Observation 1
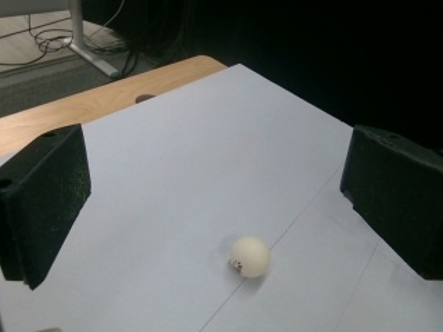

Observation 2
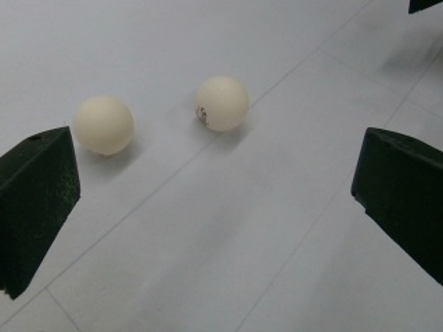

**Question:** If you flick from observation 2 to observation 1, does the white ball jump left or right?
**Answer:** right

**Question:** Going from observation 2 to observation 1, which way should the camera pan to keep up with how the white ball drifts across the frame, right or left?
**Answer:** right

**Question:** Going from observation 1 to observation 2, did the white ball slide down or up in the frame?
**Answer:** up

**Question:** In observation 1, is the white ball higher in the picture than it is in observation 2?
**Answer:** no

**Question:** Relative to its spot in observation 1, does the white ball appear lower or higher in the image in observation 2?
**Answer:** higher

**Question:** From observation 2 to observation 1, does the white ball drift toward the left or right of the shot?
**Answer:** right

